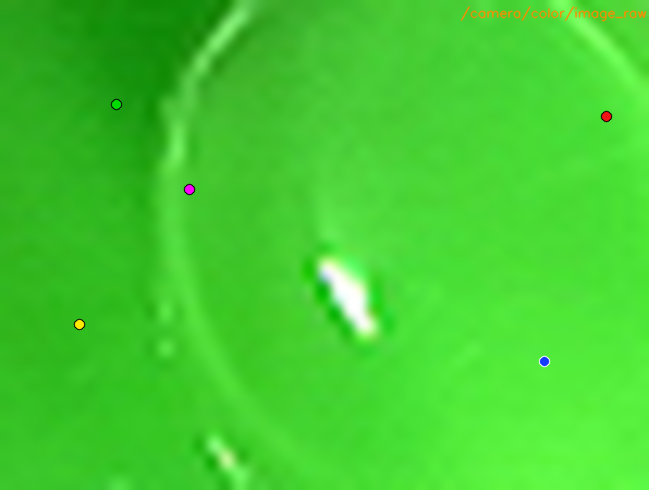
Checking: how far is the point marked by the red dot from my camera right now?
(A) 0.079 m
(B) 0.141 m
(B)
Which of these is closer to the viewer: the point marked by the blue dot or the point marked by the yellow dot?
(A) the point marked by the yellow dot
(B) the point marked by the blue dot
(B)
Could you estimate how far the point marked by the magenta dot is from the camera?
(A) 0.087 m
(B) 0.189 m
(B)
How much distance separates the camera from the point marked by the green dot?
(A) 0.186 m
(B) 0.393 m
(A)
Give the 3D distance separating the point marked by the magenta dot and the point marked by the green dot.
0.018 m
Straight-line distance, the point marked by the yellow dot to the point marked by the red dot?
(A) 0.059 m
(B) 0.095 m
(B)
